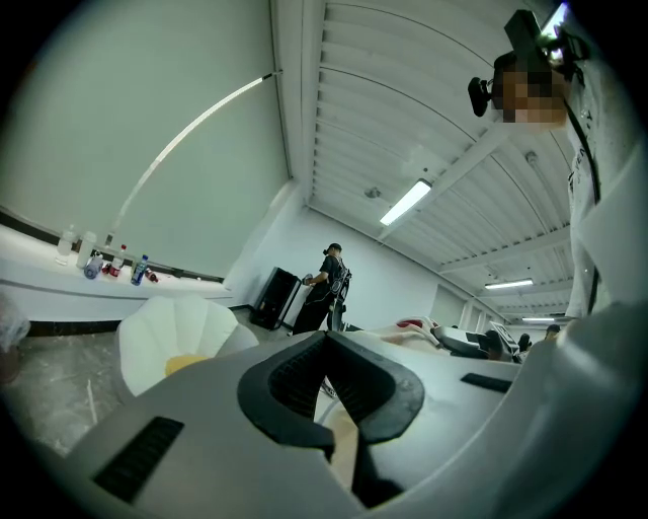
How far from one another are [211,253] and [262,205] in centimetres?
124.4

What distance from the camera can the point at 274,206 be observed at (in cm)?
282.1

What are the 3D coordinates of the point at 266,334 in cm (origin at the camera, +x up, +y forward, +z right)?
(-139.0, 256.3, -106.4)

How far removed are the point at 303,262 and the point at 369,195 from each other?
2187 mm

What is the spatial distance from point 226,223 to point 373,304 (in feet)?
11.89

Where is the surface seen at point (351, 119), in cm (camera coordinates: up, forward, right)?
(194.2, 168.7, 37.7)

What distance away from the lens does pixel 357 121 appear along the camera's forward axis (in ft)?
5.52

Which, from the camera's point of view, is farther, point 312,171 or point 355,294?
point 355,294

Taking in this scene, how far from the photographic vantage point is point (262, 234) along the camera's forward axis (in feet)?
8.78

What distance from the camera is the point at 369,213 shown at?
141.95 inches

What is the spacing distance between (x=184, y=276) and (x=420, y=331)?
2315 millimetres

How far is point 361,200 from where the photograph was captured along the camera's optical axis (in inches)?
129.17

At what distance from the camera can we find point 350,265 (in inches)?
154.10

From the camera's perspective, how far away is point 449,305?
4.04m

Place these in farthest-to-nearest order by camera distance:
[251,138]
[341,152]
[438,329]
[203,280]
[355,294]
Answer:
[355,294] > [341,152] > [203,280] > [251,138] > [438,329]

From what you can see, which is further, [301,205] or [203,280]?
[301,205]

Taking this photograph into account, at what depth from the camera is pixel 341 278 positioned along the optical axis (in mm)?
2266
